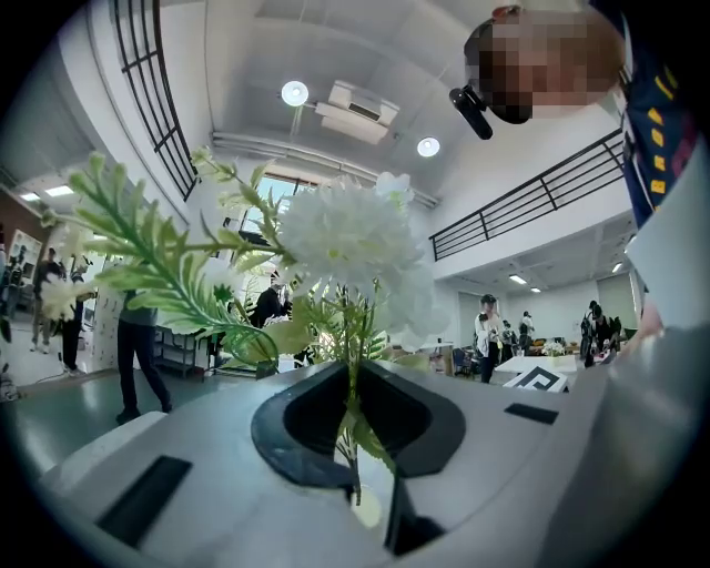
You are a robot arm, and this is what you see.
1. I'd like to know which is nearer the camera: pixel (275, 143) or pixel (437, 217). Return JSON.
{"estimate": "pixel (275, 143)"}
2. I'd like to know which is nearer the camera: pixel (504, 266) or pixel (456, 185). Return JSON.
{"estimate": "pixel (504, 266)"}
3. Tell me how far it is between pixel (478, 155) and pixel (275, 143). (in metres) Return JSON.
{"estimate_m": 5.04}
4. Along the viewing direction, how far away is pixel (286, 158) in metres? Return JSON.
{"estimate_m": 3.37}
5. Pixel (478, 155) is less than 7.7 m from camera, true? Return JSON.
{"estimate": true}
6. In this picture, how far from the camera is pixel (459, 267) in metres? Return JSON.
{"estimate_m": 3.61}
